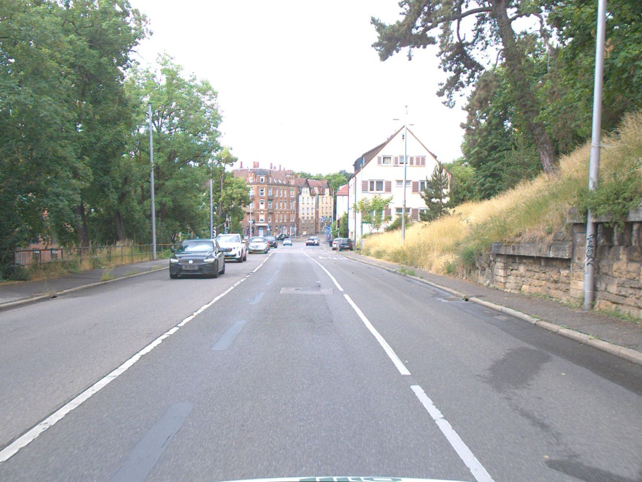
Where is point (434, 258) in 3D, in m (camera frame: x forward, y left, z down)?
(30.42, -5.32, 0.76)

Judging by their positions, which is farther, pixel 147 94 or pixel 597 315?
pixel 147 94

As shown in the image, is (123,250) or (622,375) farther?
(123,250)

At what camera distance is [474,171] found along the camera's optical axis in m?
67.3

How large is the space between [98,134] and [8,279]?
30.4 feet

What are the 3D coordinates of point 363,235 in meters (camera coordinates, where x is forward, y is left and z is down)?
(65.73, -4.27, -0.52)

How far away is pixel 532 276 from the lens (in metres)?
16.8

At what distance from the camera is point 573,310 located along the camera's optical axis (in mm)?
12973

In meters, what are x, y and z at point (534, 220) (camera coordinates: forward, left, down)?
(16.89, -5.56, -0.50)

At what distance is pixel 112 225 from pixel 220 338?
100ft

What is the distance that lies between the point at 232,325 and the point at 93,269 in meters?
18.0

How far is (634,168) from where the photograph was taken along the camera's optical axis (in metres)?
11.7

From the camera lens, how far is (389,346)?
9.14 meters

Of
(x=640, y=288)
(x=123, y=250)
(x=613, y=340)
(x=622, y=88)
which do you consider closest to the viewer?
(x=613, y=340)

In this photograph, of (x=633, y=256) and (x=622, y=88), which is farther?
(x=622, y=88)

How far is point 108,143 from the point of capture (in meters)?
27.0

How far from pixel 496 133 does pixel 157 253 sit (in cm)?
3870

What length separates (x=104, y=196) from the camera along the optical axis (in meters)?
27.9

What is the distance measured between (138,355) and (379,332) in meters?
3.94

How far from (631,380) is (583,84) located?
10.0 meters

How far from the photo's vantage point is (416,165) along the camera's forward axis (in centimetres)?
7304

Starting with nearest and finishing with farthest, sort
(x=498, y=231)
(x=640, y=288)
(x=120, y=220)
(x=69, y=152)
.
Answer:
(x=640, y=288)
(x=498, y=231)
(x=69, y=152)
(x=120, y=220)

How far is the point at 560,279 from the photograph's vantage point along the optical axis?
591 inches
